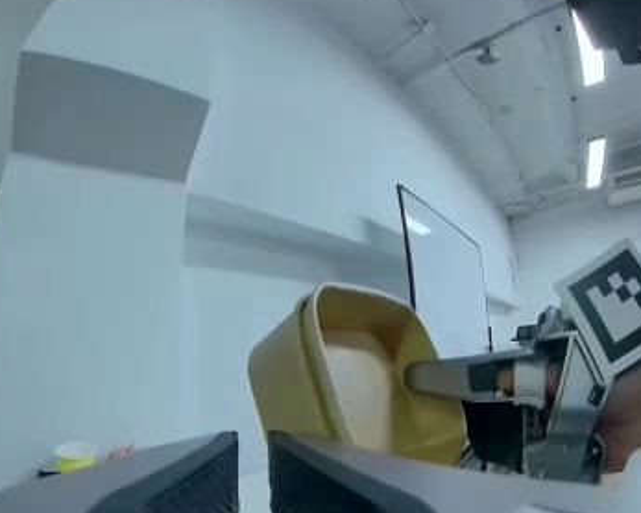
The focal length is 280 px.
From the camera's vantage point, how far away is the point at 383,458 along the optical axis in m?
0.08

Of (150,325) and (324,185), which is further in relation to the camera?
(324,185)

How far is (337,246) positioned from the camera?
3.769 feet

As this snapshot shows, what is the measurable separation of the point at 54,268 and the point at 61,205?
0.439 feet

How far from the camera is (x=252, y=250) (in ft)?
3.04

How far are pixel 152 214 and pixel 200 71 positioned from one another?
1.176 ft

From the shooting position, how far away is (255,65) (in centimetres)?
99.6

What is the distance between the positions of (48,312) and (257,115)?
86.5 centimetres

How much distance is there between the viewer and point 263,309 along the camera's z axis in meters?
0.90

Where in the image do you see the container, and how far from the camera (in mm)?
(357,369), 196 mm

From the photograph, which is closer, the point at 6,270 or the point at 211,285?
the point at 6,270

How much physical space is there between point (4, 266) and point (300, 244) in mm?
923

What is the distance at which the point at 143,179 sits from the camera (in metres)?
0.55

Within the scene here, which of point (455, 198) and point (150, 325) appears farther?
point (455, 198)

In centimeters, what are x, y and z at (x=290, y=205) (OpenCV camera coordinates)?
(-9.2, -16.6, 90.1)

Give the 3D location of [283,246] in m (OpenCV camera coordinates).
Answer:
(-0.135, -0.039, 1.032)

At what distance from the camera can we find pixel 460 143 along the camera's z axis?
3.08 m

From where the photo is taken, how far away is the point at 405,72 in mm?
2216
